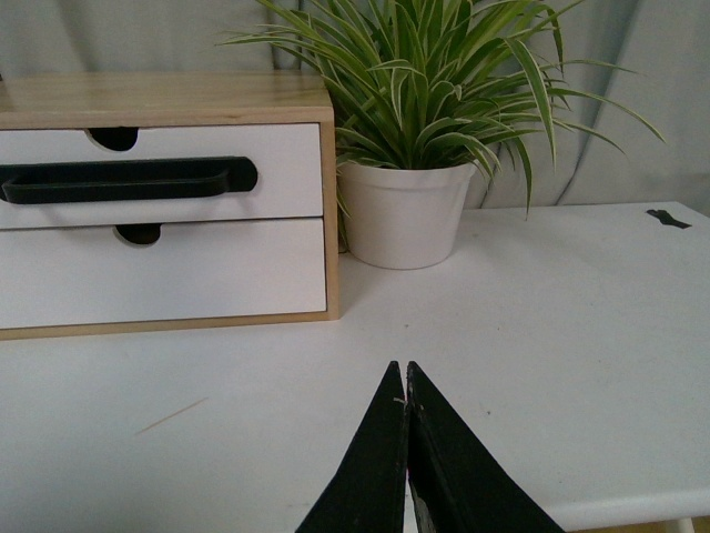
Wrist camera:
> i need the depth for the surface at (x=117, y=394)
About 14.7 inches.
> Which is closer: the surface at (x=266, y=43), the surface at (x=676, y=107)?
The surface at (x=266, y=43).
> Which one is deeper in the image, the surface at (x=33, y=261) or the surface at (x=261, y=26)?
The surface at (x=261, y=26).
